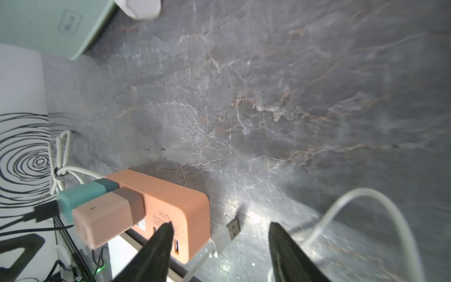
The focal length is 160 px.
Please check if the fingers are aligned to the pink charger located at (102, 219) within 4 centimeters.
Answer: no
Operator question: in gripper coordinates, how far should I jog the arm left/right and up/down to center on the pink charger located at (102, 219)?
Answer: left: 9.9 centimeters / down: 2.4 centimeters
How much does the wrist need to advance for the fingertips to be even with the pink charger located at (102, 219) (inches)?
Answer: 1 inch
